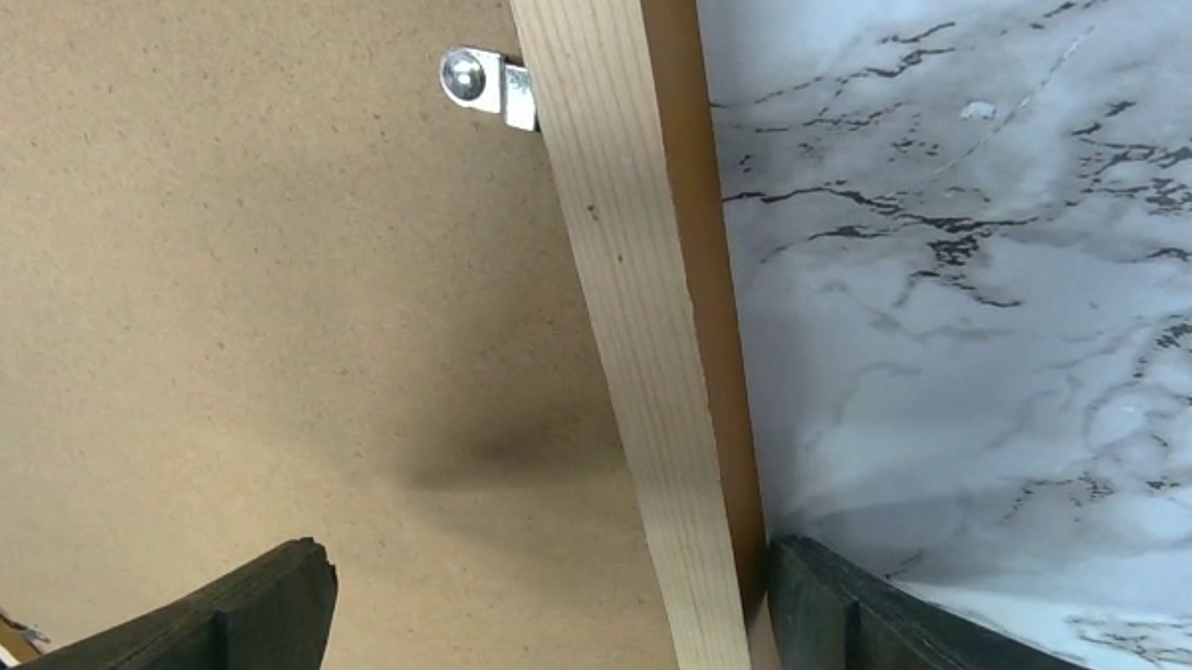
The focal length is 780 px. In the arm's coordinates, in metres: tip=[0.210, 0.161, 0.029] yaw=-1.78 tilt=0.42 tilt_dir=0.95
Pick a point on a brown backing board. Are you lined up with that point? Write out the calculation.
Brown backing board: at (264, 304)
Spot straight below the gripper: (578, 504)
Offset right in the image: about -0.066 m
Offset up in the image: about 0.034 m
Image right, in the arm's axes = (cos(yaw), sin(yaw)) = (cos(-1.78), sin(-1.78)) = (-0.208, -0.978)
Image up, in the arm's axes = (-sin(yaw), cos(yaw)) = (0.978, -0.208)
Move = offset right * image right + offset up * image up = -0.066 * (-0.208, -0.978) + 0.034 * (0.978, -0.208) = (0.047, 0.057) m
Goal = tip + move = (0.210, 0.161) + (0.047, 0.057) = (0.257, 0.218) m
Distance to move = sqrt(0.047^2 + 0.057^2) = 0.074 m
Lined up (within 0.02 m)? 0.074 >= 0.02, so no
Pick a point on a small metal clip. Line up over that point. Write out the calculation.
Small metal clip: at (484, 82)
Spot straight below the gripper: (578, 504)
Offset right in the image: about -0.013 m
Offset up in the image: about 0.080 m
Image right, in the arm's axes = (cos(yaw), sin(yaw)) = (cos(-1.78), sin(-1.78)) = (-0.208, -0.978)
Image up, in the arm's axes = (-sin(yaw), cos(yaw)) = (0.978, -0.208)
Move = offset right * image right + offset up * image up = -0.013 * (-0.208, -0.978) + 0.080 * (0.978, -0.208) = (0.081, -0.004) m
Goal = tip + move = (0.210, 0.161) + (0.081, -0.004) = (0.291, 0.157) m
Distance to move = sqrt(0.081^2 + (-0.004)^2) = 0.081 m
Lined up before moving (within 0.02 m)? 0.081 >= 0.02, so no
